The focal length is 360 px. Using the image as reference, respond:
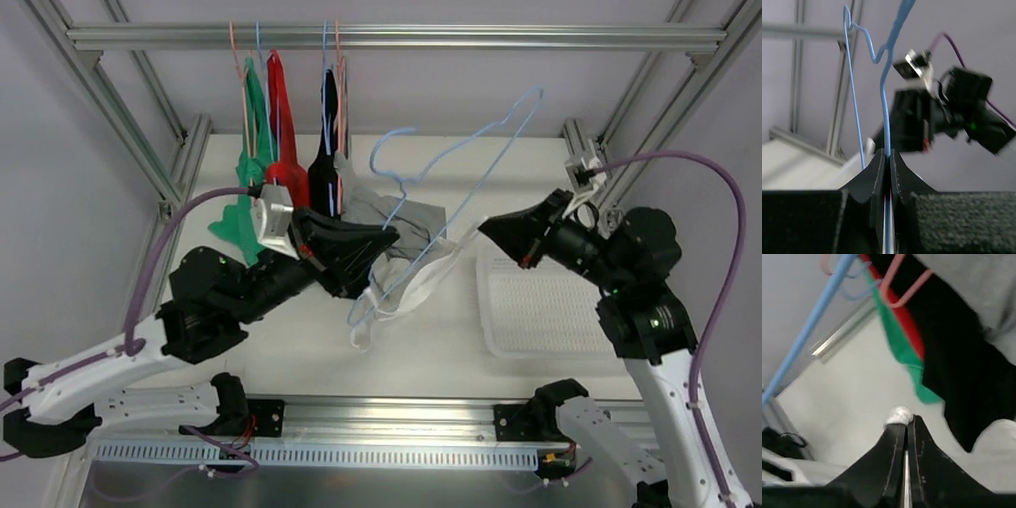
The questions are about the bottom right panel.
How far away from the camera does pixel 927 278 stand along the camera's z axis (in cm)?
40.0

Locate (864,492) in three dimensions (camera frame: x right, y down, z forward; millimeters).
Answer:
(-5, 23, 74)

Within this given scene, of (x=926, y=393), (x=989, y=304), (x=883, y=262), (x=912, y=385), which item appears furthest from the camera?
(x=912, y=385)

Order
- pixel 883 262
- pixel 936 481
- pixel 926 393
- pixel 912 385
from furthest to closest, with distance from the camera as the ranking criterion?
pixel 912 385, pixel 926 393, pixel 883 262, pixel 936 481

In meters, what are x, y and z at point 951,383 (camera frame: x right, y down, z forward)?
(0.087, 0.004, 0.493)

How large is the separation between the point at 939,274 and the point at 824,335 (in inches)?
21.31

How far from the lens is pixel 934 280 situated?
0.413 meters

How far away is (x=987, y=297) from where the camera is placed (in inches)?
17.65

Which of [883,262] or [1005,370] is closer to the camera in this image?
[883,262]

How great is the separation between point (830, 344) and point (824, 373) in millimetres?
72

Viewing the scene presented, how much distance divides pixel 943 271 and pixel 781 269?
20.44 inches

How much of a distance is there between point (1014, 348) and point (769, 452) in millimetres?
421

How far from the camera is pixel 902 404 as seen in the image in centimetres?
67.7

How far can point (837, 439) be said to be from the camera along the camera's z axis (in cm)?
70.8

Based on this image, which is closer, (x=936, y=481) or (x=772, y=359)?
(x=936, y=481)

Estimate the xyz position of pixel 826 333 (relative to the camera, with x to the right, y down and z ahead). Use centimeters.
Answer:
(-15.6, -12.0, 91.3)

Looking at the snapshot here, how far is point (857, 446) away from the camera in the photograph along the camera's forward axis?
671mm

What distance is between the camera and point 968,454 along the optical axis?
552 mm

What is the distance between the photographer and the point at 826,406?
0.780m

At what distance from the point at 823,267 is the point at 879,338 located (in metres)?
0.215

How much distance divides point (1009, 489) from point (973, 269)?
0.296 meters

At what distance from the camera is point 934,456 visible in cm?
9.7

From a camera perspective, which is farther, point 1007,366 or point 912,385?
point 912,385
